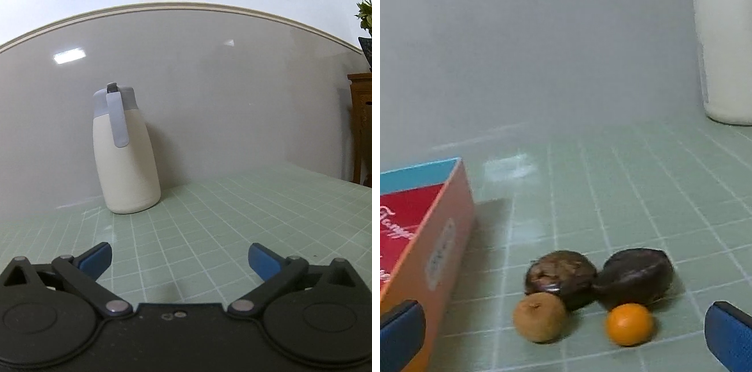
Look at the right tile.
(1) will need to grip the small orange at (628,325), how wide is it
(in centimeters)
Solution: 2.5 cm or so.
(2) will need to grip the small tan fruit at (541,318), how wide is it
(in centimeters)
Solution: 2.8 cm or so.
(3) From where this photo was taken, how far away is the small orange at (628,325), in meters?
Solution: Roughly 0.196 m from the viewpoint.
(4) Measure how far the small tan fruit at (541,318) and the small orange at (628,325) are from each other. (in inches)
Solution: I get 1.7 in.
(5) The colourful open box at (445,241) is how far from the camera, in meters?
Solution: Depth: 0.279 m.
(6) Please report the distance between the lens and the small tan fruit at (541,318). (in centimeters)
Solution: Depth: 20.8 cm.
